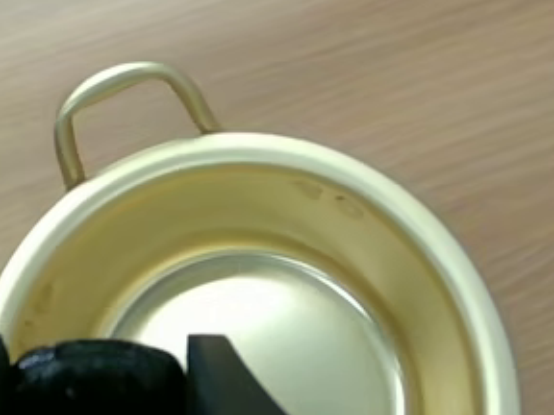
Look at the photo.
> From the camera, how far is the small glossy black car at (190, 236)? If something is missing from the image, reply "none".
none
> Is the point at (547, 383) nearer to the point the photo was taken from than the pot at (410, 223)? (Y/N)
If something is missing from the image, reply "none".
N
